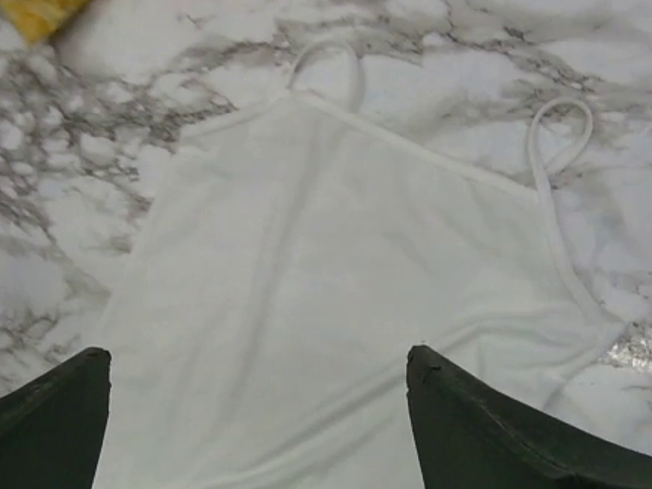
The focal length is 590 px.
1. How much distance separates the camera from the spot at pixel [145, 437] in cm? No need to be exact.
41
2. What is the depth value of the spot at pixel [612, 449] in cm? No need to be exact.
8
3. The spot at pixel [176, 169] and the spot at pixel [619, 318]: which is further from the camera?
spot at pixel [176, 169]
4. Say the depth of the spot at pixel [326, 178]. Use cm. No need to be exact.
42
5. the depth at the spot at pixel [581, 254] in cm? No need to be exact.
37
